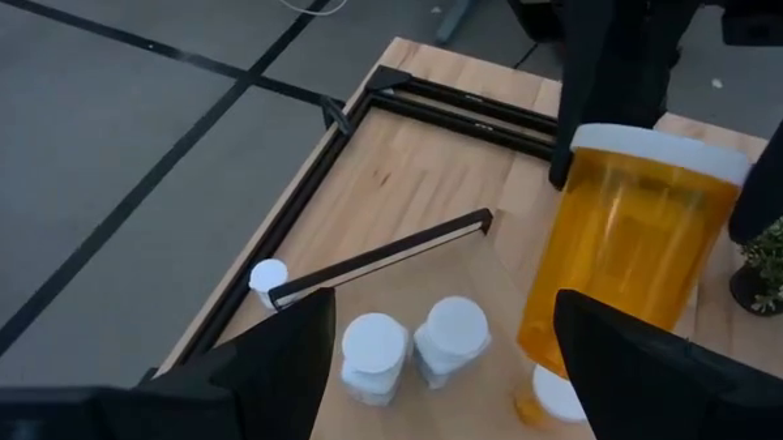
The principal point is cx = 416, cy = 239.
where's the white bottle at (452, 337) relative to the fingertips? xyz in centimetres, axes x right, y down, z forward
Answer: (1.2, 4.1, 15.0)
